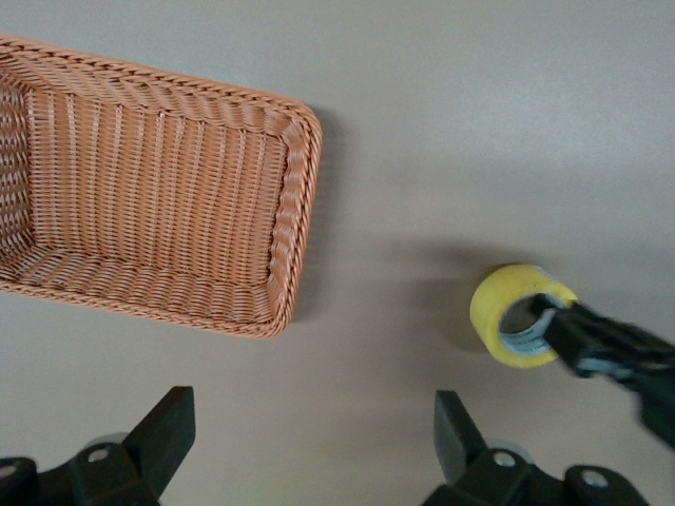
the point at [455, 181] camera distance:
45.5 centimeters
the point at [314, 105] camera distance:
42.9 centimeters
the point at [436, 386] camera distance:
53.0 centimeters
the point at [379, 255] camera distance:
47.8 centimeters
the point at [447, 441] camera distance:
13.1 centimeters
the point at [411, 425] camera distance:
54.6 centimeters
